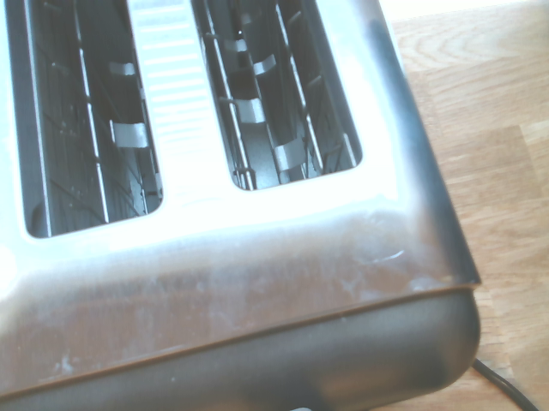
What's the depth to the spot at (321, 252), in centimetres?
I'd say 13.7 centimetres.
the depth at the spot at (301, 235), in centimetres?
The spot at (301, 235) sits about 13.8 centimetres away.
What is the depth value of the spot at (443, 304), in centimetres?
About 13.7 centimetres.
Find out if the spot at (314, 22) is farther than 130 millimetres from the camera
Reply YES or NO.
YES
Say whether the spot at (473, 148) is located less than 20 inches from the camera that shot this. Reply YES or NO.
YES
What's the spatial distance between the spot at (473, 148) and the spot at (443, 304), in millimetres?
Somewhere around 229 millimetres.
